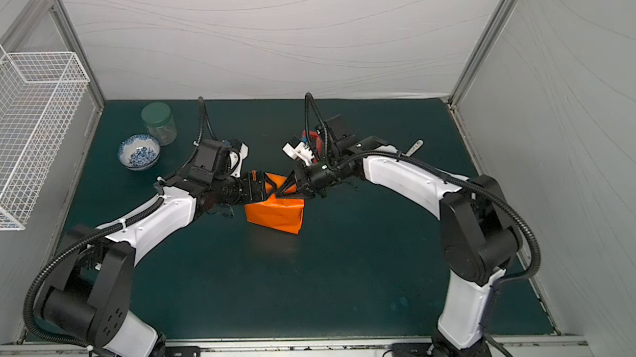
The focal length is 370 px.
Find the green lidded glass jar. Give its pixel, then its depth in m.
(157, 117), 1.056 m
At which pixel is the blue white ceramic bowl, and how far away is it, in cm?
(139, 152), 109.5 cm
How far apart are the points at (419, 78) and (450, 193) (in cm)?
77.2
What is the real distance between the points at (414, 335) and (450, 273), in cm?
33.1
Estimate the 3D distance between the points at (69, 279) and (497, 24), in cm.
116.6
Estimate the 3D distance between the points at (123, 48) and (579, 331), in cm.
131.6
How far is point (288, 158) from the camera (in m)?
0.874
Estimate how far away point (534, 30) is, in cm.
92.8
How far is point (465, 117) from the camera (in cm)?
126.3
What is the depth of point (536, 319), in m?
0.826
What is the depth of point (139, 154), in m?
1.091
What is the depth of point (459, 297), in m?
0.593
